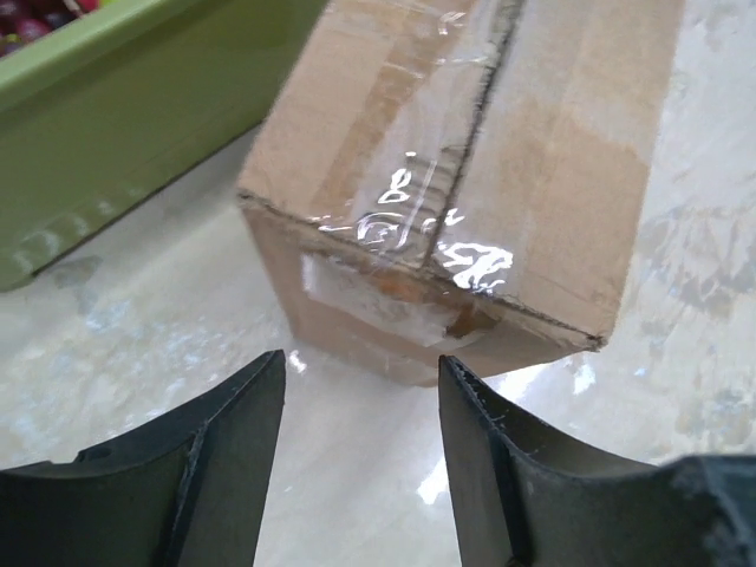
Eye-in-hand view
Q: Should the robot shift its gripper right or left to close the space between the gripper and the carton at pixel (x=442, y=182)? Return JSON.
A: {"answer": "right"}
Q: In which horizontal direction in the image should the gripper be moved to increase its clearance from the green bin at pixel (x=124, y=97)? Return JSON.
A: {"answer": "right"}
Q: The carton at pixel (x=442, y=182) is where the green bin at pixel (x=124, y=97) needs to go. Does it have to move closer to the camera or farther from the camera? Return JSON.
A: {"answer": "closer"}
